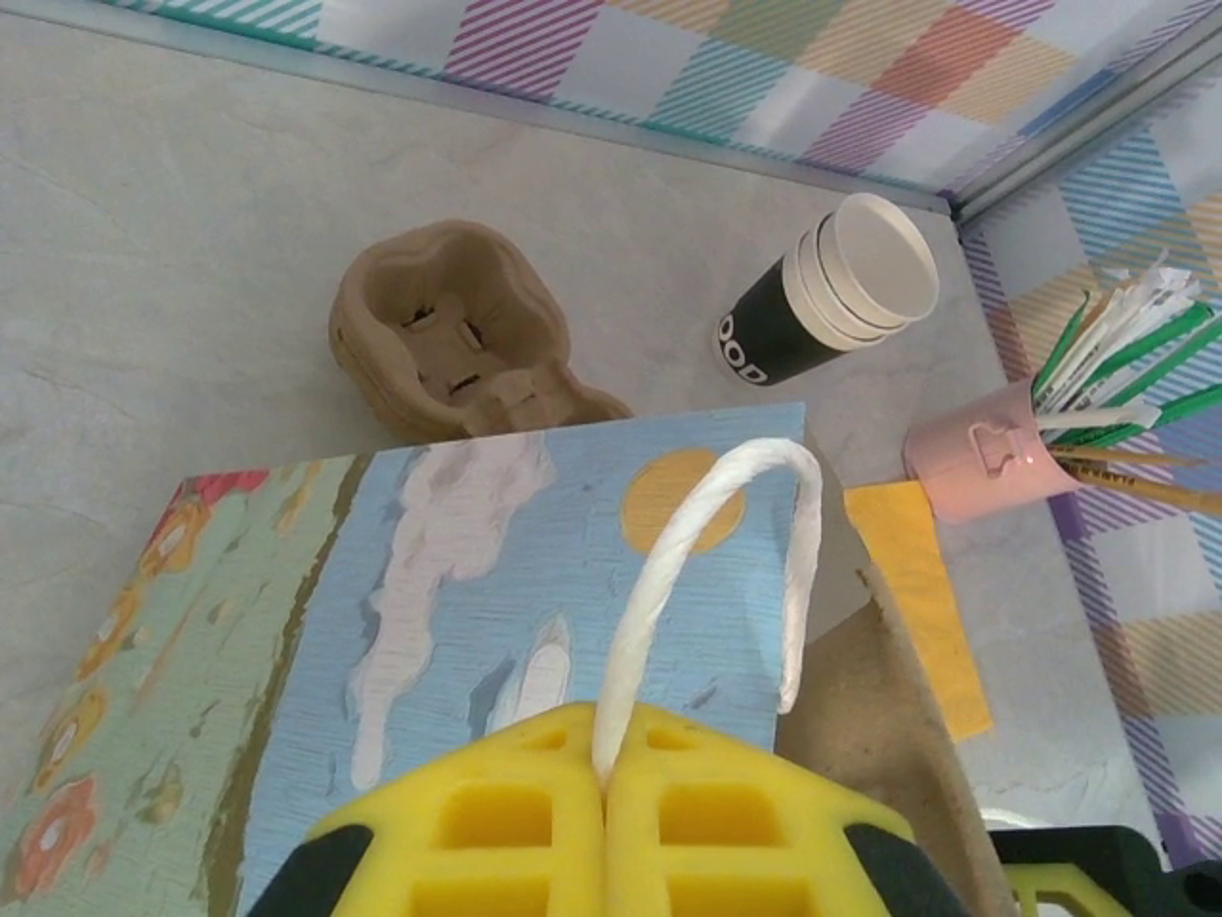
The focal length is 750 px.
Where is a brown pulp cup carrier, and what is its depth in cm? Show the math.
Location: (447, 325)
Edge pixels: (376, 415), (552, 296)
Size in pixels = √((552 − 376)² + (415 − 296)²) = 212 px
Actual size ≈ 11.1 cm
Distance = focal length × actual size ÷ size in pixels = 750 × 11.1 ÷ 212 = 39.3 cm
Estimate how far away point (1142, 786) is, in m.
0.647
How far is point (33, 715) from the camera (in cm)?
31.2
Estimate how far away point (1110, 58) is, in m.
0.668
